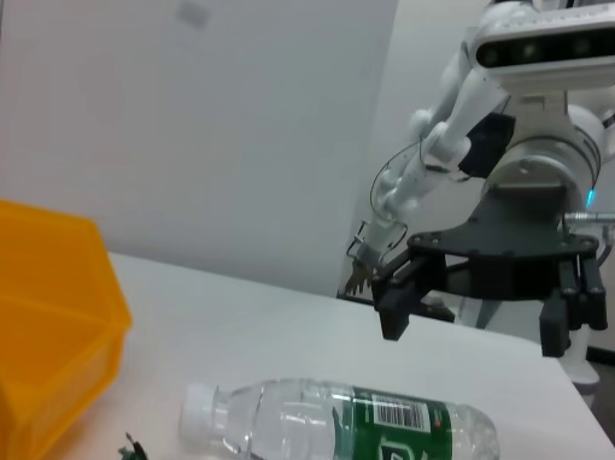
the cap at (197, 417), width
In reality, the cap at (197, 417) is 19 millimeters wide.

Tell me how long the cap at (197, 417) is, end to end.
In real life, the cap at (197, 417) is about 39 millimeters long.

